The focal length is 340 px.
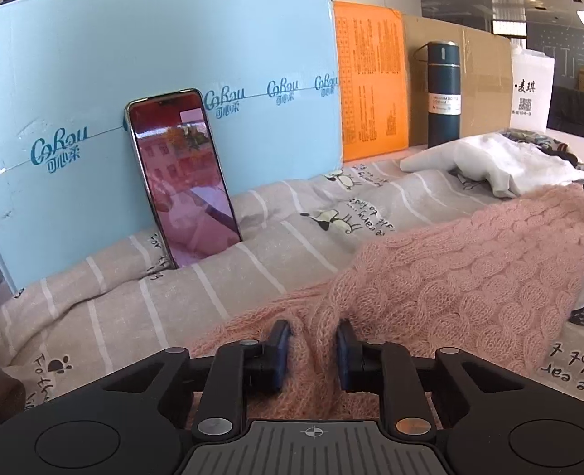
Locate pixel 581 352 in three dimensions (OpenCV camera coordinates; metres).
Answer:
(0.166, 0.066, 0.133)

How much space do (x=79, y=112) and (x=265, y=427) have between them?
27.3cm

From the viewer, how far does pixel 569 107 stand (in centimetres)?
135.8

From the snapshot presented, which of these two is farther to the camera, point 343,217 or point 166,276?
point 343,217

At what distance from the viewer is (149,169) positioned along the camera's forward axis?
264 mm

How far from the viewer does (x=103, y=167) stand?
25.2 centimetres

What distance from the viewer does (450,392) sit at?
0.073 meters

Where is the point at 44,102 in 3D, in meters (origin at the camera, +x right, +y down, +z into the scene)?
(-0.197, -0.106, 0.197)

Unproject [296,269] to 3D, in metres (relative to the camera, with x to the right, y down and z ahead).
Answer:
(0.004, 0.025, 0.264)

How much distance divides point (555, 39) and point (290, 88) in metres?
7.117

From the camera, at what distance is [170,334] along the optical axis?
0.699 feet

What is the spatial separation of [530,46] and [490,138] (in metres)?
6.726

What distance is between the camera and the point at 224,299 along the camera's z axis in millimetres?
239

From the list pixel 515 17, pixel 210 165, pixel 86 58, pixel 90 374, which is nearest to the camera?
pixel 90 374

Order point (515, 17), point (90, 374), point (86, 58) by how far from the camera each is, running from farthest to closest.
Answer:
point (515, 17)
point (86, 58)
point (90, 374)

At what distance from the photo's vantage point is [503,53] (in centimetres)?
65.1

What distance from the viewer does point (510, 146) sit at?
47.3cm

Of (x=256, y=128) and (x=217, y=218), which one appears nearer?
(x=217, y=218)

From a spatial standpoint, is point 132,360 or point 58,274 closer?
point 132,360

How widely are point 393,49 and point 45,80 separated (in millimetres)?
555

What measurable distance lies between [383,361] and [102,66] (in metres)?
0.291

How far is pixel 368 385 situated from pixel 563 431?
2.33 inches

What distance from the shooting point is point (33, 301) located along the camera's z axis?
0.680 feet
